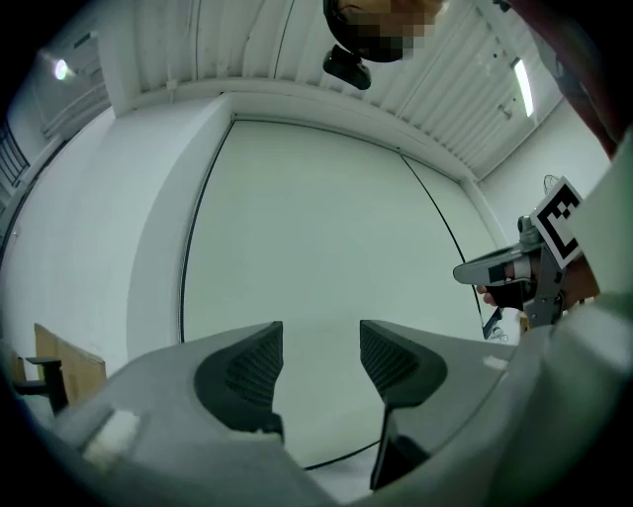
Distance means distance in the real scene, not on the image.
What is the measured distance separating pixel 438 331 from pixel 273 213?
1007 millimetres

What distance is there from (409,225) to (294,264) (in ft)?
2.540

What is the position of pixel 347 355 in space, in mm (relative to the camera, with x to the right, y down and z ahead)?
(104, 370, 459)

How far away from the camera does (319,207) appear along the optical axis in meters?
0.705

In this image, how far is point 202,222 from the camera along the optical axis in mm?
515

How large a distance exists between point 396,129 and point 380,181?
98.6 centimetres

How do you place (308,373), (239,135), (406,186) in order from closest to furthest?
(308,373) < (239,135) < (406,186)

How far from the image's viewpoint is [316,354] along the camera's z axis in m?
0.438

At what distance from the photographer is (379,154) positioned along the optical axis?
1207 millimetres

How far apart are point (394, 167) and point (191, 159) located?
146.9 cm

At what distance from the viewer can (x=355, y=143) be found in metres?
1.175

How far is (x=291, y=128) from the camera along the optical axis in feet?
3.313

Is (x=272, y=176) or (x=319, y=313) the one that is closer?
(x=319, y=313)

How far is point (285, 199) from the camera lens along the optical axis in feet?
2.200

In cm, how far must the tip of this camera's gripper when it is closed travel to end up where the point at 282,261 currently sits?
45.5

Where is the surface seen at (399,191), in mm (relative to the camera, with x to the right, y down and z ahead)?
(610, -450, 1001)

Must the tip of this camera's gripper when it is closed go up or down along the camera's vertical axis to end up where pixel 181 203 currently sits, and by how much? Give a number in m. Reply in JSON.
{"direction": "up", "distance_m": 0.232}

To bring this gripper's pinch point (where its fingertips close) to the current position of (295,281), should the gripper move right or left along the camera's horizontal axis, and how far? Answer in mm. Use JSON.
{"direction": "left", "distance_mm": 90}

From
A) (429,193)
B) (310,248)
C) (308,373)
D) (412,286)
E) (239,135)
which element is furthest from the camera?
(429,193)

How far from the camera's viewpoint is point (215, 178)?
61.8cm

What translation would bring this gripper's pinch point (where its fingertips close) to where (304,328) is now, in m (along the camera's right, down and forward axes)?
(-0.055, 0.205, 0.356)

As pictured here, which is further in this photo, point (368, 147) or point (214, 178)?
point (368, 147)

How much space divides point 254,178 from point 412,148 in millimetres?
1910

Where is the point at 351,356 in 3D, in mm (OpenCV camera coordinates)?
(119, 377, 460)

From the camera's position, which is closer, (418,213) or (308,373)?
(308,373)

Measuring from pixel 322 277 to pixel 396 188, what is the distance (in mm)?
924

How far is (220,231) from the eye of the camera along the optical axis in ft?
1.718
